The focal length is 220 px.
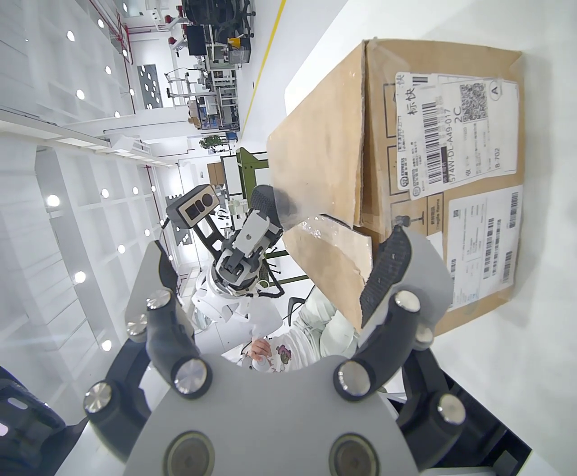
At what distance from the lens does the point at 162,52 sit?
5529mm

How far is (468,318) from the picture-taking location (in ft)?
0.63

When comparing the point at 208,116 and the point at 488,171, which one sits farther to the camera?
the point at 208,116

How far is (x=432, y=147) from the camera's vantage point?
141 millimetres

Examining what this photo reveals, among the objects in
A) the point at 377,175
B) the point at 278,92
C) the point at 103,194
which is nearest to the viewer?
the point at 377,175

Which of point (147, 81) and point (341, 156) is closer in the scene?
point (341, 156)

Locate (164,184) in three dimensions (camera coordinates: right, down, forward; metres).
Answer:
(-3.712, -1.489, 6.901)

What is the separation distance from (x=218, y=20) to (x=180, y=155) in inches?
161.90

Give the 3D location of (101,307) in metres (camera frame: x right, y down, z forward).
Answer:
(-3.936, 1.721, 4.604)

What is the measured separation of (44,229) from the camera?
3.90 metres

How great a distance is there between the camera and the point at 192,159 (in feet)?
21.49

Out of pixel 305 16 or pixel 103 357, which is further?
pixel 103 357

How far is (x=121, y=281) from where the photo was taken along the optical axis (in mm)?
5323

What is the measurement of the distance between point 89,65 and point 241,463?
7.32 m

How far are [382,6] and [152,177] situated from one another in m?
8.10

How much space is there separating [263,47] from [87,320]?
623.5 centimetres

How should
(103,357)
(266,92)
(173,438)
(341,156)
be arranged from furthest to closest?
(103,357), (266,92), (341,156), (173,438)

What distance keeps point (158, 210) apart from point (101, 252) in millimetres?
2568

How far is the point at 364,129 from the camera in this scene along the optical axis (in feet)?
0.44

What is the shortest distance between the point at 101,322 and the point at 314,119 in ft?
20.79

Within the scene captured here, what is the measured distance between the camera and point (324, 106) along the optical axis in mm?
176

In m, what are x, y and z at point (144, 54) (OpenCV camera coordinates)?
(-3.689, -4.827, 5.519)

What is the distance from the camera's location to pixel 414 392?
65 millimetres
